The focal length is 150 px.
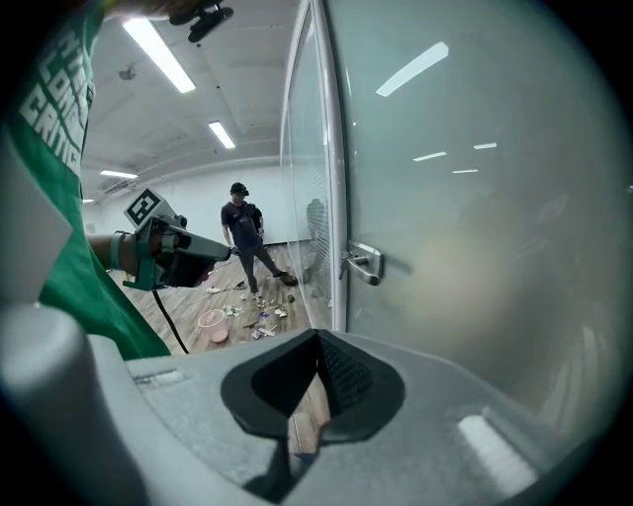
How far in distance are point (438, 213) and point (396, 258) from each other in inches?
4.42

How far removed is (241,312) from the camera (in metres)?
1.65

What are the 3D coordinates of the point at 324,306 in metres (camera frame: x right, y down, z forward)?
(0.039, 0.276, 0.761)

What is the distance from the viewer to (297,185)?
110.7 cm

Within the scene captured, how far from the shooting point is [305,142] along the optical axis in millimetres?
673

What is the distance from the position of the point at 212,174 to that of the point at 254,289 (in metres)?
3.69

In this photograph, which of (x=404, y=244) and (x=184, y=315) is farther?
(x=184, y=315)

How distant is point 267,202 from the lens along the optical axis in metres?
4.18

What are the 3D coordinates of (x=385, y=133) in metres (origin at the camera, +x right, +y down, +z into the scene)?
(0.121, -0.216, 0.211)

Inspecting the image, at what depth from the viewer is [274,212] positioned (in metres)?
4.33

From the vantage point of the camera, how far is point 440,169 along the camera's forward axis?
0.14 meters

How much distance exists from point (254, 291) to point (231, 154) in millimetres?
3910

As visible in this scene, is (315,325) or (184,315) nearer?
(315,325)

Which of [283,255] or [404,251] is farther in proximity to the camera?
[283,255]

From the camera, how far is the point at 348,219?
16.49 inches

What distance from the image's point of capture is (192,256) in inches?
7.24

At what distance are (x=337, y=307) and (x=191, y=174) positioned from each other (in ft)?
16.97

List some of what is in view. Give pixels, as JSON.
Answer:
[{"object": "person", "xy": [247, 232]}, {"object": "door", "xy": [475, 198]}, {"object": "handle", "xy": [363, 263]}]
